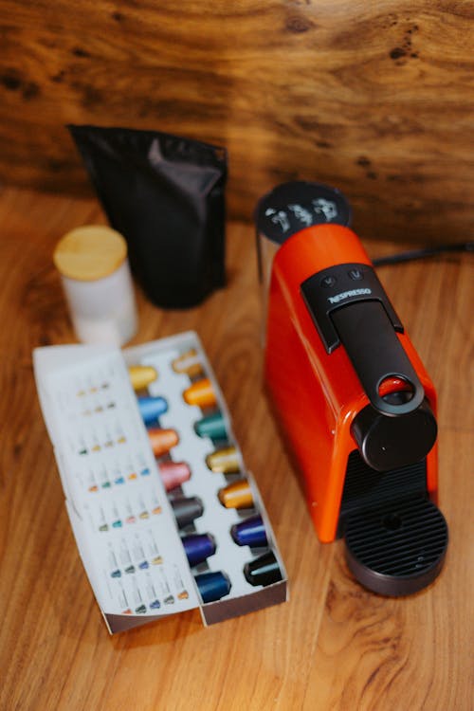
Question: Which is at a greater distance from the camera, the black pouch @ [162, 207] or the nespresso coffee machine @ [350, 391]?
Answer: black pouch

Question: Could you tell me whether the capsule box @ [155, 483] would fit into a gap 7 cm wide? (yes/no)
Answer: no

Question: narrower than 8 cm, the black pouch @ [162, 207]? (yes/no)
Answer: no

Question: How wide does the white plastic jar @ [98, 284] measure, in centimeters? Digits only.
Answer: 6.7

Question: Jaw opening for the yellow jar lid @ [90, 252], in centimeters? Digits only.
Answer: 7.3

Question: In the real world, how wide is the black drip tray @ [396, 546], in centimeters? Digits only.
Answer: 9.3

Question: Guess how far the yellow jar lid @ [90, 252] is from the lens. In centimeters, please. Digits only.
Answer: 123.0

